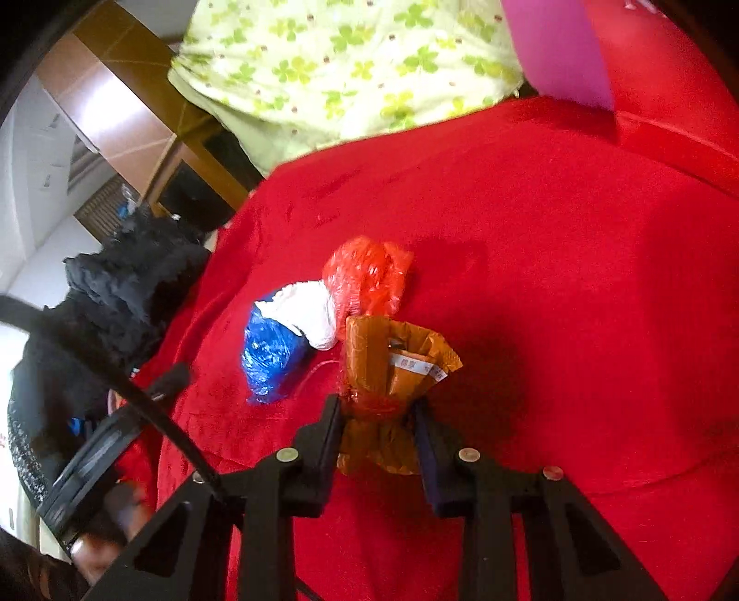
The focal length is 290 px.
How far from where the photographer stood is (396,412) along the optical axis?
10.5cm

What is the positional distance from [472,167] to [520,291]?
0.199 meters

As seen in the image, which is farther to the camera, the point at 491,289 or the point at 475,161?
the point at 475,161

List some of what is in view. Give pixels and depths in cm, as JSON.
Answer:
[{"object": "brown wrapper", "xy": [393, 365], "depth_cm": 10.3}]

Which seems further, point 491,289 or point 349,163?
point 349,163

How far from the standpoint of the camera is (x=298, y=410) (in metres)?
0.226

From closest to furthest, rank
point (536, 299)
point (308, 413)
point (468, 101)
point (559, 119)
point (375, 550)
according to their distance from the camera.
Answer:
point (375, 550) → point (536, 299) → point (308, 413) → point (559, 119) → point (468, 101)

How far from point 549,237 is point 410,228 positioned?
14.3 cm

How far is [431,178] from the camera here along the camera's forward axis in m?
0.313

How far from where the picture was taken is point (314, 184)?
496mm

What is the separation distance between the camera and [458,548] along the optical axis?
0.342 feet

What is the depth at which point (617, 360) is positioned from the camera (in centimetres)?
10.7

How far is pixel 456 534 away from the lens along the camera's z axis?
0.110m

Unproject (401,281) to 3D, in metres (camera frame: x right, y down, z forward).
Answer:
(0.018, -0.028, 0.180)

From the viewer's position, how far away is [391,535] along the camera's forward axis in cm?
12.7

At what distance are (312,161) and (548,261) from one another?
51.9 cm

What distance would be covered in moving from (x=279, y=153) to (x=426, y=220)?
2.723 feet

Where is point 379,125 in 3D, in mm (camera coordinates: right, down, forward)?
(13, -490, 571)
